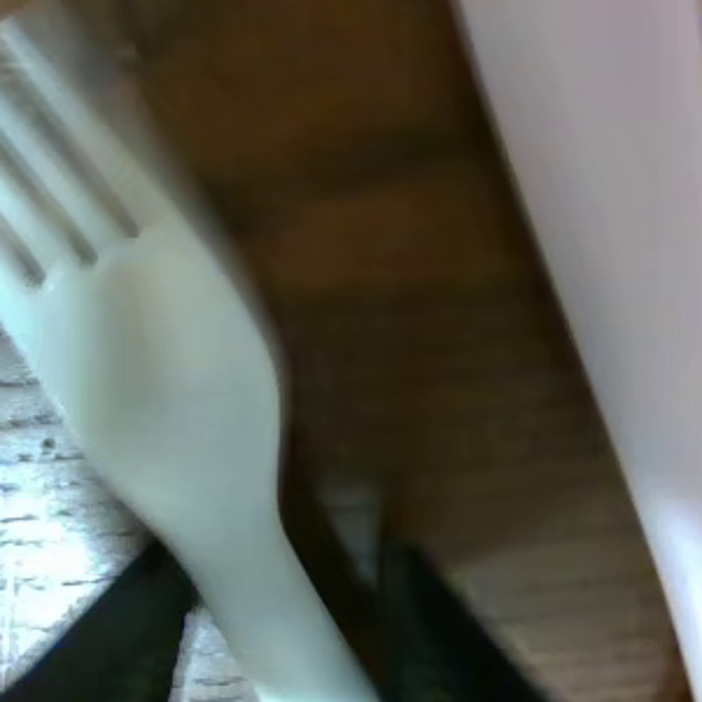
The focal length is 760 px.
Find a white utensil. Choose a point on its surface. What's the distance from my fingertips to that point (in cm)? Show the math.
Where the fingertips would meet: at (276, 596), depth ≈ 9.5 cm
White utensil: at (12, 136), depth ≈ 7.9 cm
Forward = object depth − fingertip depth = 7.9 − 9.5 = -1.6 cm
Right of the fingertips ≈ -2.8 cm
Down from the fingertips ≈ -5.4 cm
Straight-line distance = √(forward² + right² + down²) = √((-1.6)² + (-2.8)² + (-5.4)²) = 6.3 cm
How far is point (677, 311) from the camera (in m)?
0.078
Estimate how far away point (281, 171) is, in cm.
8.3
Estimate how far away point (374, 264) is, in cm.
8.6
